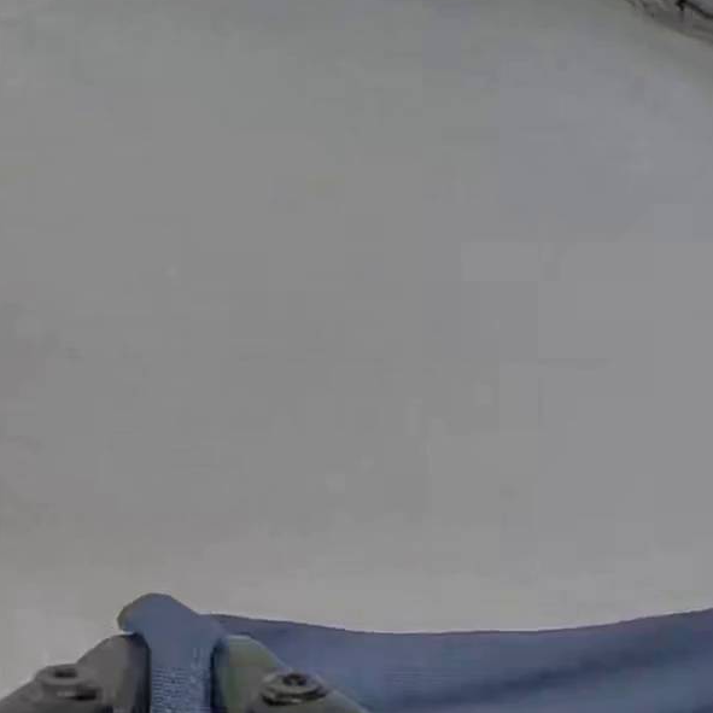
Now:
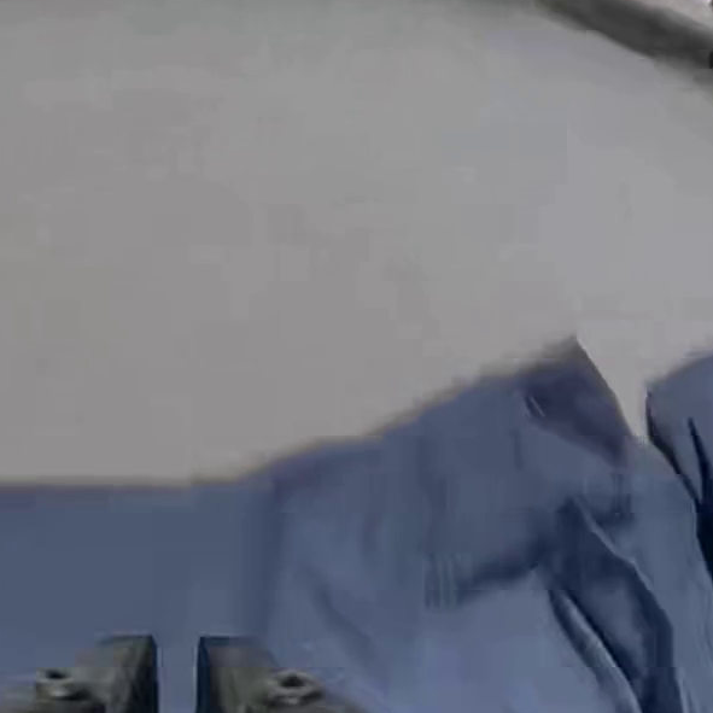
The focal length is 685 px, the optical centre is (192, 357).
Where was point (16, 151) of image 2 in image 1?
[361, 498]
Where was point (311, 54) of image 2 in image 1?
[663, 217]
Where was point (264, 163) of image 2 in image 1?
[697, 565]
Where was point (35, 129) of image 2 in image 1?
[375, 422]
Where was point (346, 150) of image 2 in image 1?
out of view
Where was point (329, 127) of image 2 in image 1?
out of view
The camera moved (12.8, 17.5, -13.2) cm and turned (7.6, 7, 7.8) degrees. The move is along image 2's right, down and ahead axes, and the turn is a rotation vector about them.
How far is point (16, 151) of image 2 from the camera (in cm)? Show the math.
In image 1: (361, 498)
Lens distortion: too large to triangulate
Estimated depth ≈ 34.1 cm
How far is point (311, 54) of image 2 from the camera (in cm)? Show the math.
In image 1: (663, 217)
Lens distortion: too large to triangulate
Estimated depth ≈ 51.3 cm
